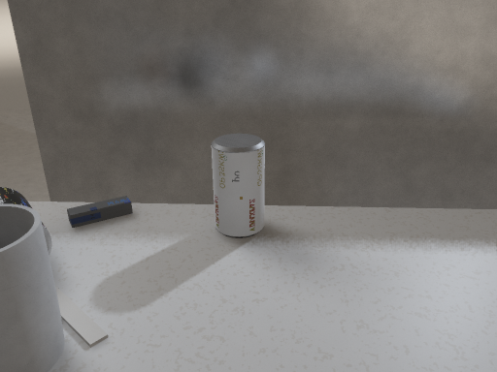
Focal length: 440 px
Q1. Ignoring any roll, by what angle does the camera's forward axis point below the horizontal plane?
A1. 24 deg

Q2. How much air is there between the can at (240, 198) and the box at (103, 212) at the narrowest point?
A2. 13 centimetres

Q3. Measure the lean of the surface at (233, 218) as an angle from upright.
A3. 0 deg

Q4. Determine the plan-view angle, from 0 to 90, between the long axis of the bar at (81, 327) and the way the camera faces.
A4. 46 deg

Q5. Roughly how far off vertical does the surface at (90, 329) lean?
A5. 90 deg

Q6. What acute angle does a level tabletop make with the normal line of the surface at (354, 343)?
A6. 90 deg

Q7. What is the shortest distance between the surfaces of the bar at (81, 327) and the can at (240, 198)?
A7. 20 centimetres

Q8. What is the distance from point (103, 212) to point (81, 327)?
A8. 22 centimetres

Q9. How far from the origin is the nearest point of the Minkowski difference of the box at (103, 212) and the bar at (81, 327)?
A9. 12 centimetres

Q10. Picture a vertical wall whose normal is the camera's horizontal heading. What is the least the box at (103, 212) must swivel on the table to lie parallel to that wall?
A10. 30 deg

